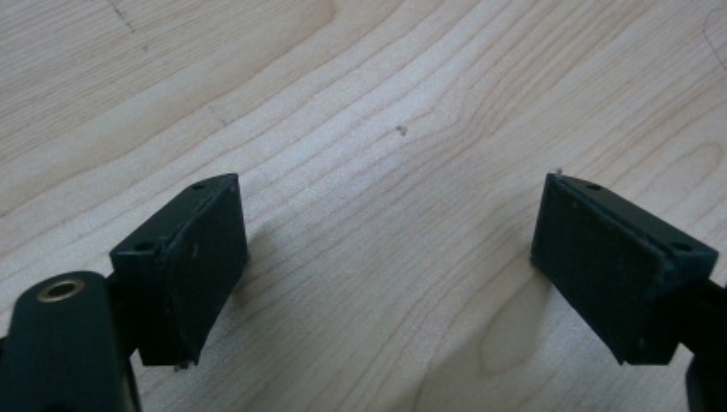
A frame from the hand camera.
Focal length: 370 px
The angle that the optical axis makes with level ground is 66°.
